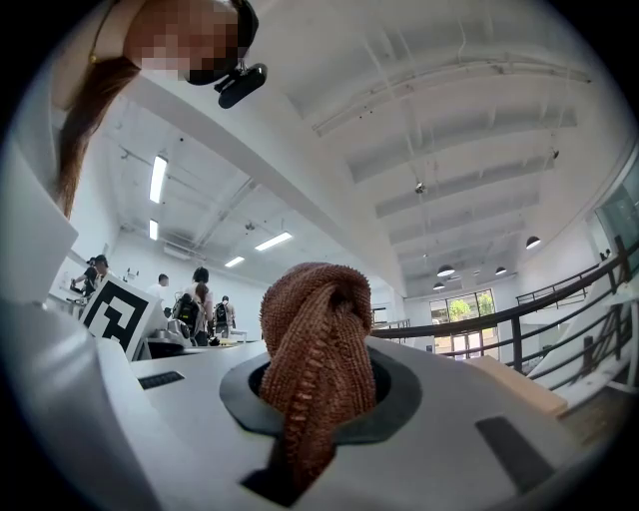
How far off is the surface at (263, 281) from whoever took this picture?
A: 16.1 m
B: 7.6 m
B

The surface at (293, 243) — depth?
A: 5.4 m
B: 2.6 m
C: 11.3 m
A

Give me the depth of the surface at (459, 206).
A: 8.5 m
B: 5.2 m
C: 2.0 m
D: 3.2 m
D

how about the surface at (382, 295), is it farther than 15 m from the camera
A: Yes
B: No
B

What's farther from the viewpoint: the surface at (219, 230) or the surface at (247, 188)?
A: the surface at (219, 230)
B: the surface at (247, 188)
A

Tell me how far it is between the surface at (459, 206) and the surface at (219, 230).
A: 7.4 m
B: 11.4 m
A

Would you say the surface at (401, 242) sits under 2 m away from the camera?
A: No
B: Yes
A

